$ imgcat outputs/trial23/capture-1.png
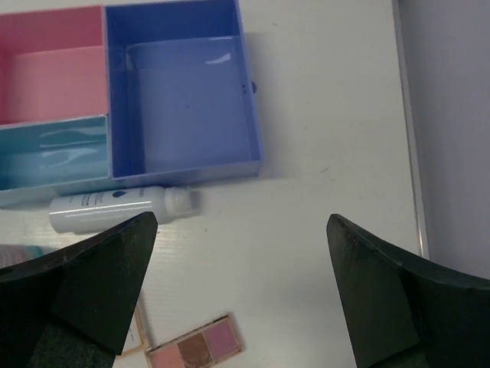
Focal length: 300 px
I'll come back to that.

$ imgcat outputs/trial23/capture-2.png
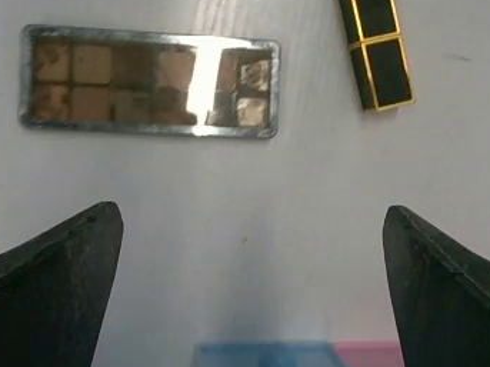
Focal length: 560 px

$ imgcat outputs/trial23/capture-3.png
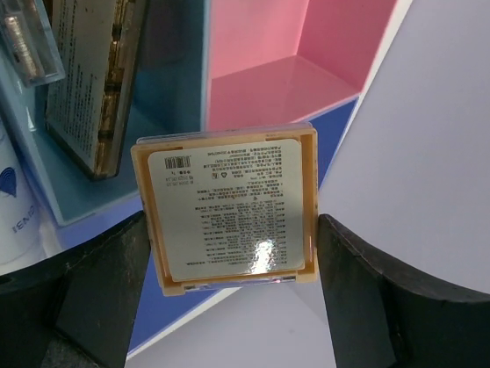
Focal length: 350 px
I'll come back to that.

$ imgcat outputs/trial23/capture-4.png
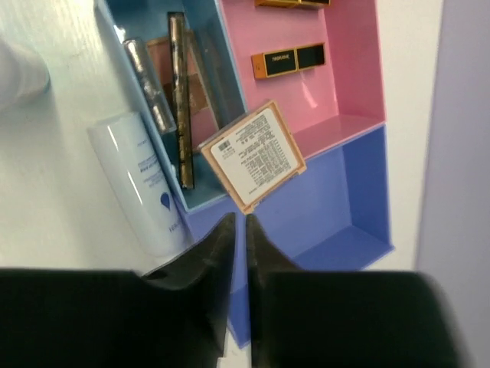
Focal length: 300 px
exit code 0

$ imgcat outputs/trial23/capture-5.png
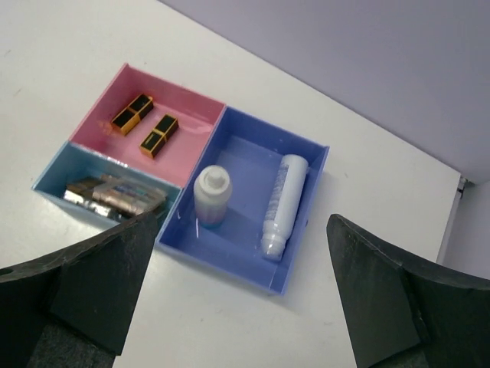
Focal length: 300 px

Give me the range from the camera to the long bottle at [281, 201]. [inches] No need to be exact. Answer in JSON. {"estimate_in": 17}
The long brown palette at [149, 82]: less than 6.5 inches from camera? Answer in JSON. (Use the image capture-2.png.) {"estimate": false}
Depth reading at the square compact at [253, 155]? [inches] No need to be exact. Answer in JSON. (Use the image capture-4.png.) {"estimate_in": 9}
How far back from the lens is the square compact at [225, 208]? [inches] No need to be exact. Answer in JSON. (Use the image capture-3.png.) {"estimate_in": 5}
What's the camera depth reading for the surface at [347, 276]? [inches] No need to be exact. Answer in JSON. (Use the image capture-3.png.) {"estimate_in": 4}
